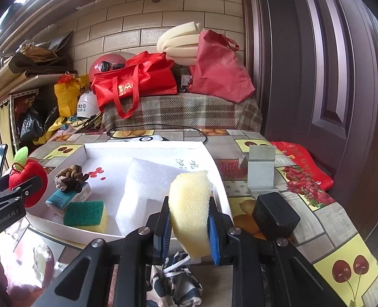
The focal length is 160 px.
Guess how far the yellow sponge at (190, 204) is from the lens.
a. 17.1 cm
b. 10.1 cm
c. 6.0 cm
b
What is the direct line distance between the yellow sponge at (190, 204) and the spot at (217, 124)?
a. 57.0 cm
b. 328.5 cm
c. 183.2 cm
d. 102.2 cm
a
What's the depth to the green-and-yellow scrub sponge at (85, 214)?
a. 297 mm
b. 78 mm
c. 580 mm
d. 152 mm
d
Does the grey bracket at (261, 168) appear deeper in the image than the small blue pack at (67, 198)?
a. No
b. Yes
b
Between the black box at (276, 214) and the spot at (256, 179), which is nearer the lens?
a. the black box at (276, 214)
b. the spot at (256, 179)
a
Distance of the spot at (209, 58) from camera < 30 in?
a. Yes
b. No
a
